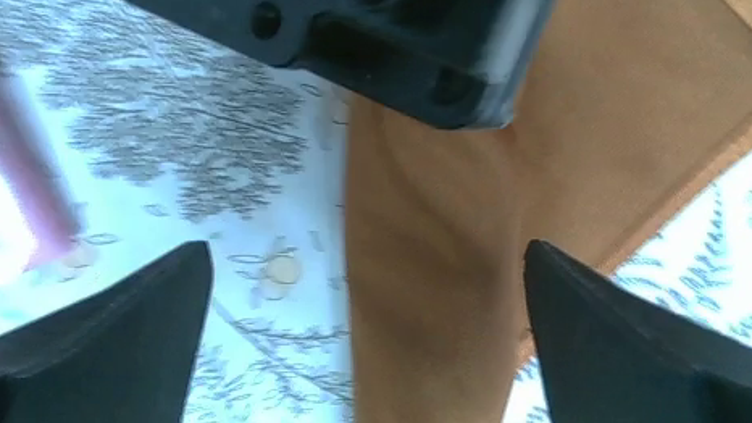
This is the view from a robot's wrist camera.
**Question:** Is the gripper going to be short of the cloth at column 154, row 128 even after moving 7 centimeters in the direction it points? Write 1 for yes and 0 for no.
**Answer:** 0

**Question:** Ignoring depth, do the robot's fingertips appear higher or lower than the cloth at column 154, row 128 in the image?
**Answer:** lower

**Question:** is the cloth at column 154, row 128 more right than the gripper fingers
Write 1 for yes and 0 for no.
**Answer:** 0

